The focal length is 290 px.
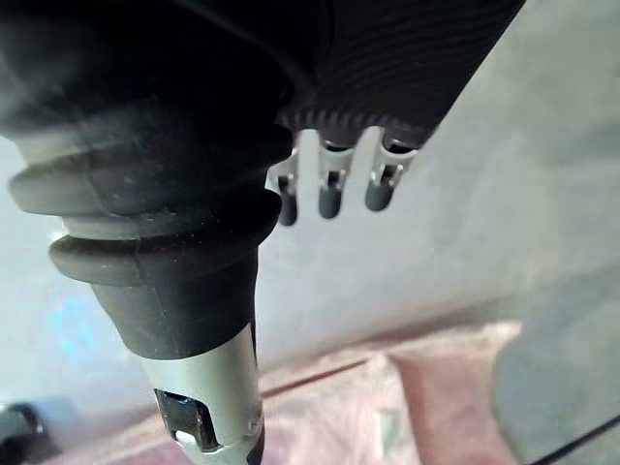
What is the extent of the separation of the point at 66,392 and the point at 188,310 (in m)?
0.238

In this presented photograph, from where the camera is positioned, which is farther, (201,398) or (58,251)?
(201,398)

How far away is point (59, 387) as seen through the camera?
214 mm

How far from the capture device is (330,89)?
6.9 centimetres

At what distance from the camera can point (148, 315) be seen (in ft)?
0.197

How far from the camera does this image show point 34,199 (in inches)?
1.92

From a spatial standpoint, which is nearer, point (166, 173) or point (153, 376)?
point (166, 173)

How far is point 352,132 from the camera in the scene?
8.9 cm

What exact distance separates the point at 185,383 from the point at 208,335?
0.049 ft

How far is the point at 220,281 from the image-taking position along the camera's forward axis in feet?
0.204

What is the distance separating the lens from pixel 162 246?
0.052 meters

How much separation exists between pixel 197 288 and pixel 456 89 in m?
0.080

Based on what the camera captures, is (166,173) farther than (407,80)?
No

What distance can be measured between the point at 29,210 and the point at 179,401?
0.054 metres

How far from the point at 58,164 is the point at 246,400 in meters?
0.072

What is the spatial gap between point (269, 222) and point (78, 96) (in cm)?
3.8

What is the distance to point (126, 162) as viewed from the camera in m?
0.045

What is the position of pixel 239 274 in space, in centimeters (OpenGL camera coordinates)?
(-1.4, -0.7, -6.6)

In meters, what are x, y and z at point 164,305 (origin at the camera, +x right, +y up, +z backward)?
(-0.028, -0.012, -0.059)

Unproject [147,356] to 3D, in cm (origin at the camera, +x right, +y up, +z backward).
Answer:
(-3.6, -2.6, -6.7)

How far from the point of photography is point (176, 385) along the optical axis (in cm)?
7.1
